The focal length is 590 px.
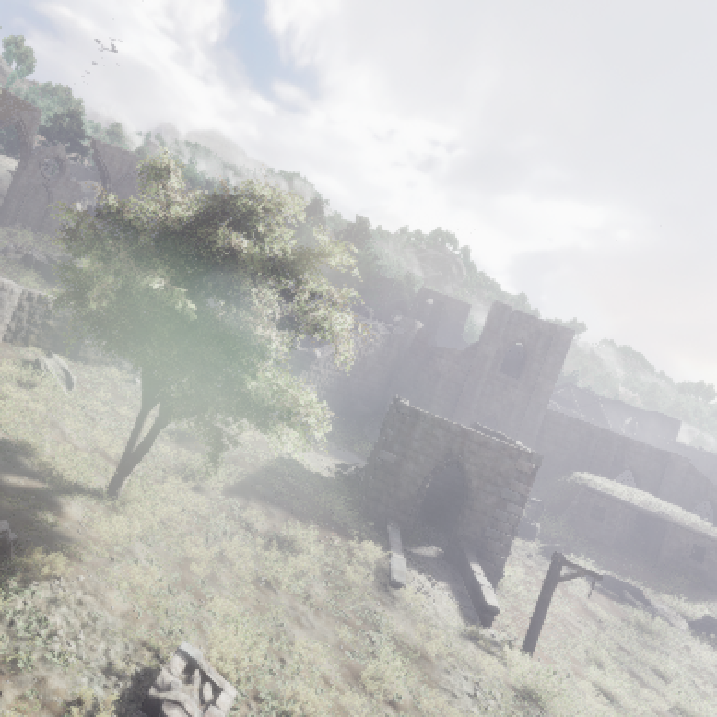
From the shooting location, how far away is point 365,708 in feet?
47.0

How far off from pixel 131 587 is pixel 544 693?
36.9ft

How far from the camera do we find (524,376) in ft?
151

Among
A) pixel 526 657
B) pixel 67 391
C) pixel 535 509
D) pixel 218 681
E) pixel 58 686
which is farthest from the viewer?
pixel 535 509

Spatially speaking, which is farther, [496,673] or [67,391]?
[67,391]

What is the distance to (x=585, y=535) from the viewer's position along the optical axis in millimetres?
37544

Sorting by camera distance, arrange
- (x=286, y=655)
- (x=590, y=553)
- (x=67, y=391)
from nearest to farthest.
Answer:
(x=286, y=655), (x=67, y=391), (x=590, y=553)

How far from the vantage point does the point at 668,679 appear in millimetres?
26379

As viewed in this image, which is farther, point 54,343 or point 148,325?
point 54,343

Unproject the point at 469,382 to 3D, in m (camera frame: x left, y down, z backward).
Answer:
(-7.93, 1.50, -45.60)

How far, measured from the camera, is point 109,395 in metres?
23.9

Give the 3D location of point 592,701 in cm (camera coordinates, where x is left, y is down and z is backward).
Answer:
(-699, 1033, -2063)

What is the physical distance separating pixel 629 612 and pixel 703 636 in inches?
157

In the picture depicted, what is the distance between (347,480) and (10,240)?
29.3 meters

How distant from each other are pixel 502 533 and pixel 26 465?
17.9 metres

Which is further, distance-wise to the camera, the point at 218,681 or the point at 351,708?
the point at 351,708

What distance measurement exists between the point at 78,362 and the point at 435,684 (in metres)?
18.9

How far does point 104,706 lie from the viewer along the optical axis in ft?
33.8

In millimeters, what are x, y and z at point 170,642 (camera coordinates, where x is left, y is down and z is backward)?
(3892, 5689, -12447)

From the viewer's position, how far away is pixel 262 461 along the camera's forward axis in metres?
23.9

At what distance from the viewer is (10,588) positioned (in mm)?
11420

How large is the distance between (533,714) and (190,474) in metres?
12.0

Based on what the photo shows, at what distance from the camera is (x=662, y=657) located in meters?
28.0
